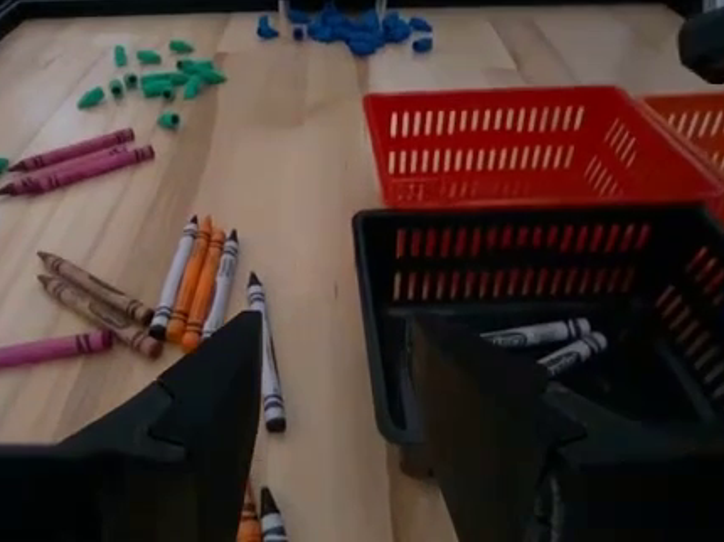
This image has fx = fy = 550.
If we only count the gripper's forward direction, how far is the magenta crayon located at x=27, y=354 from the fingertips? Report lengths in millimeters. about 126 mm
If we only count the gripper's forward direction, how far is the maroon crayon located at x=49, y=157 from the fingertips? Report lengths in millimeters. about 287 mm
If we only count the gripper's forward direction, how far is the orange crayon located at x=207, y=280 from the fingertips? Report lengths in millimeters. about 166 mm
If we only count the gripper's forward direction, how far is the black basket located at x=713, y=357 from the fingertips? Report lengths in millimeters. about 96 mm
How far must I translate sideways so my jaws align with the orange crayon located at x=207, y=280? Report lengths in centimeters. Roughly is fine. 6 cm left
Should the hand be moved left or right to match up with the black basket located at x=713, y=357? right
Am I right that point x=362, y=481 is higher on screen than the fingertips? no
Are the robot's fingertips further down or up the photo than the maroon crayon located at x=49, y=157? down
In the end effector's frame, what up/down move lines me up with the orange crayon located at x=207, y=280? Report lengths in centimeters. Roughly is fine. 6 cm down
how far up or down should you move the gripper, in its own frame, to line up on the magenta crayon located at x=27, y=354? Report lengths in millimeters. 81 mm down
